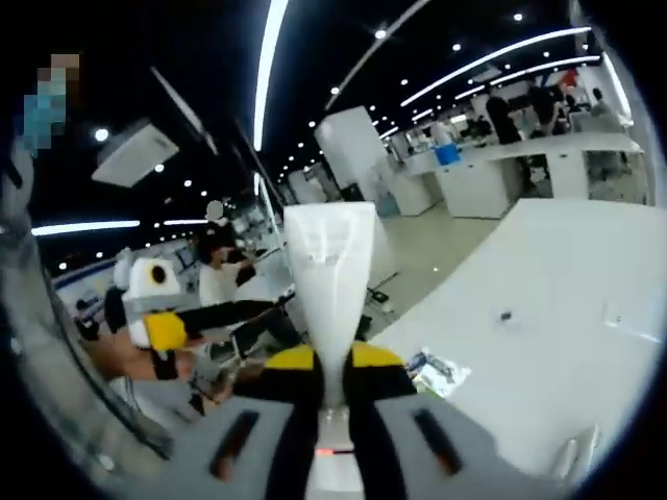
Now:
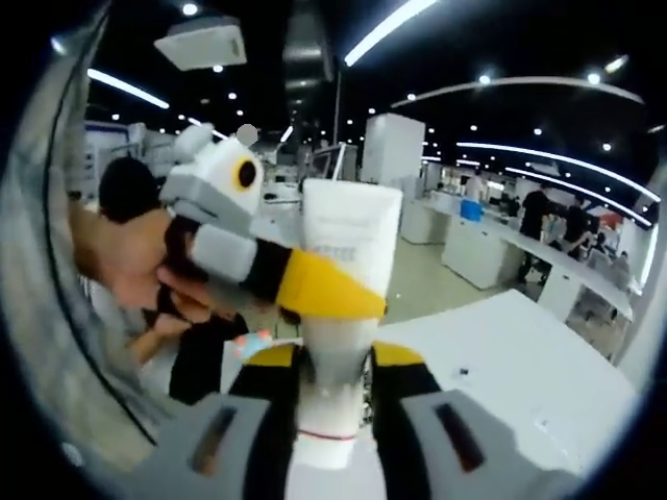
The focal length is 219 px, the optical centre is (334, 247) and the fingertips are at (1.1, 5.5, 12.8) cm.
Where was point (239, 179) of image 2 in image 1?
[156, 281]
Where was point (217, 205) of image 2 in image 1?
[156, 304]
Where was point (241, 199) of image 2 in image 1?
[164, 290]
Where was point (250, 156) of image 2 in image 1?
[156, 262]
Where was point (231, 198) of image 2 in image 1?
[159, 294]
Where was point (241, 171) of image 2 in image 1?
[154, 275]
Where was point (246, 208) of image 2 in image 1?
[168, 295]
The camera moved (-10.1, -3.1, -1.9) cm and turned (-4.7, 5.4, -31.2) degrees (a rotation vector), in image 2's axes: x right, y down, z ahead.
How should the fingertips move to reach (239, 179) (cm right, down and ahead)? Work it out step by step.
Same point in image 1: (156, 281)
Lens distortion: too large to triangulate
Estimated depth ≈ 14.7 cm
Right of the camera ≈ -7.2 cm
Down from the camera ≈ -5.1 cm
Offset = (right, down, depth) - fingertips = (-7.2, -5.1, 14.7) - (1.1, 5.5, 12.8) = (-8.3, -10.6, 1.9) cm
Between the fingers? no
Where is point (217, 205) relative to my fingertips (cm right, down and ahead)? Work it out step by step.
Same point in image 1: (156, 304)
Lens distortion: too large to triangulate
Estimated depth ≈ 13.7 cm
Right of the camera ≈ -8.3 cm
Down from the camera ≈ -3.0 cm
Offset = (right, down, depth) - fingertips = (-8.3, -3.0, 13.7) - (1.1, 5.5, 12.8) = (-9.4, -8.5, 0.9) cm
Between the fingers? no
